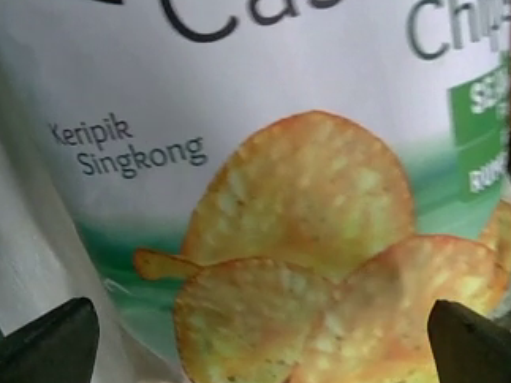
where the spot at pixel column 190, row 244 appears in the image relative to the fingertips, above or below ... above
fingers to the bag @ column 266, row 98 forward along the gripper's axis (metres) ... 0.022
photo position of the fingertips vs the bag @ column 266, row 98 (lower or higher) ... lower
